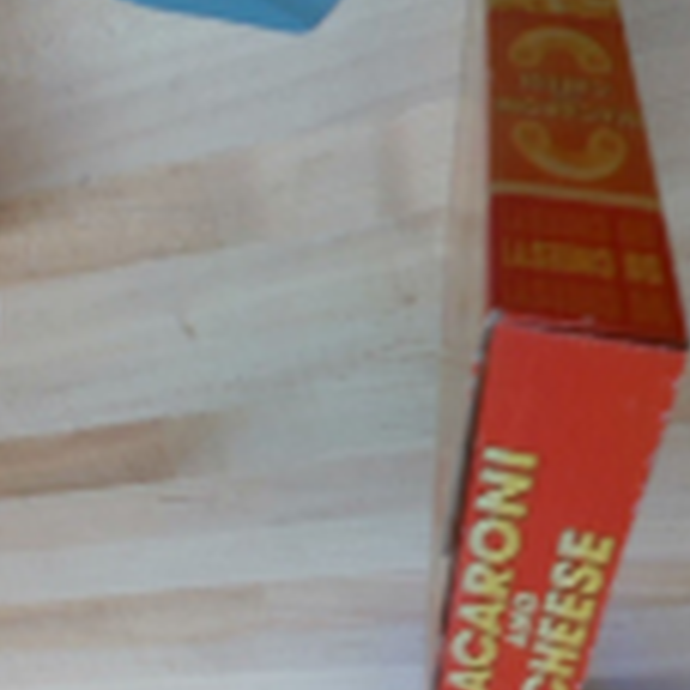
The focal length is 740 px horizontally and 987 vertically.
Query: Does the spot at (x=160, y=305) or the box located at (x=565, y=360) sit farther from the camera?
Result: the spot at (x=160, y=305)
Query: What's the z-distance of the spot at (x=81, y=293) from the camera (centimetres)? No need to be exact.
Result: about 35 centimetres
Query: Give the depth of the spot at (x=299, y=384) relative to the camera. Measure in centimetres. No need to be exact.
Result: about 36 centimetres
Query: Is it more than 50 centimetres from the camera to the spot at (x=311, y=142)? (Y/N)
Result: N
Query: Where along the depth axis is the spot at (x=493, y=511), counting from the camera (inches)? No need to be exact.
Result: about 6 inches
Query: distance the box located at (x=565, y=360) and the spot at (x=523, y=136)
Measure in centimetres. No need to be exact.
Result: about 4 centimetres
